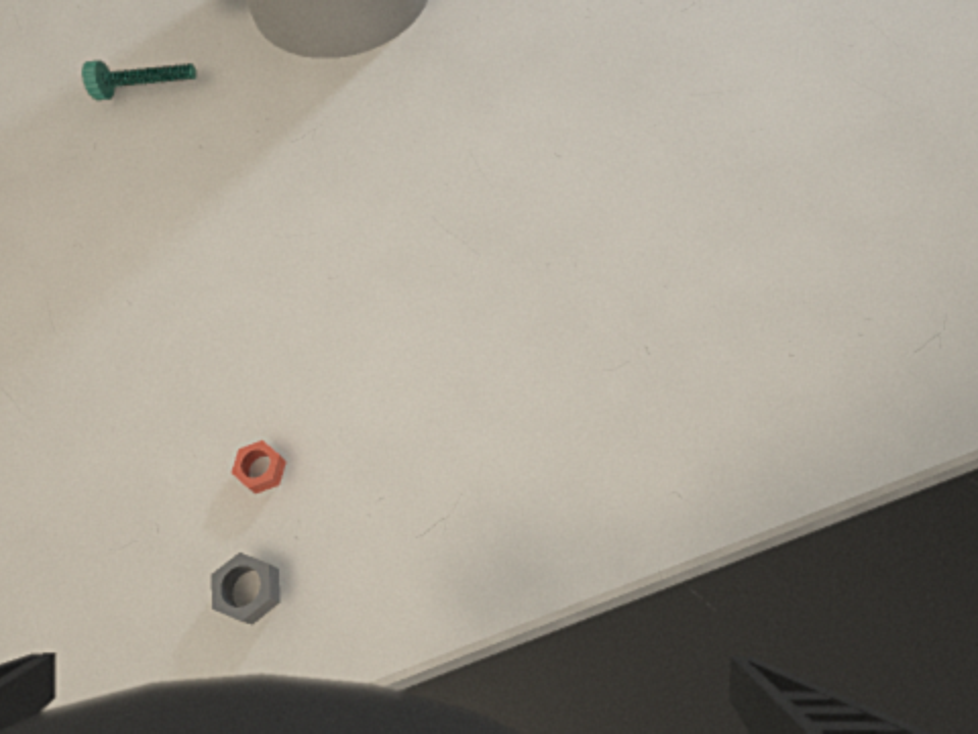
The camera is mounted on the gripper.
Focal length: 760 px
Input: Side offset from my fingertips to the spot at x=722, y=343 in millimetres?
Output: 87 mm right
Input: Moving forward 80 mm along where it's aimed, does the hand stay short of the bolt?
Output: yes
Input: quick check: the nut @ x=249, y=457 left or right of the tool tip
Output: left
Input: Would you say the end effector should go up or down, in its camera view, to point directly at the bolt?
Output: up
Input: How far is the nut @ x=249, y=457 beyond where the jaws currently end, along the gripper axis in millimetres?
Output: 119 mm
